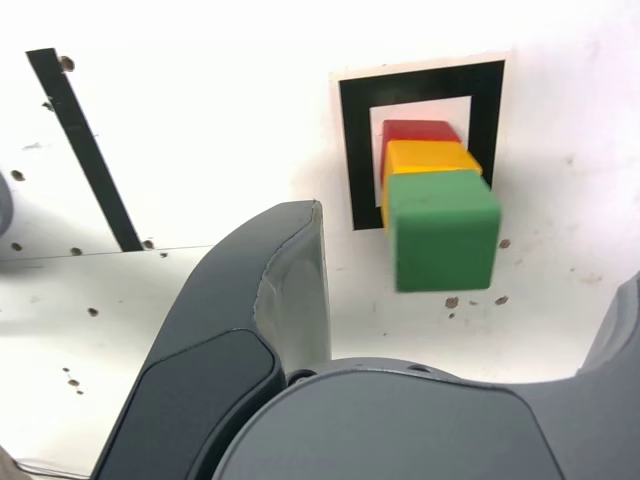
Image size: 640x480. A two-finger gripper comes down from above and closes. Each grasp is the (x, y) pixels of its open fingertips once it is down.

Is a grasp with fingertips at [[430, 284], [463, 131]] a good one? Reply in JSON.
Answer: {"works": true}

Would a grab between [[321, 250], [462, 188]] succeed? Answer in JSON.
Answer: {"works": false, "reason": "finger_hits_object"}

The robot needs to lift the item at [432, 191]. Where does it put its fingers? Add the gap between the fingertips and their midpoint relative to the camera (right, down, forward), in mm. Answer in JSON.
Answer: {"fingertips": [[376, 254], [503, 186]], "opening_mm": 64, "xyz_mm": [54, -8, 179]}

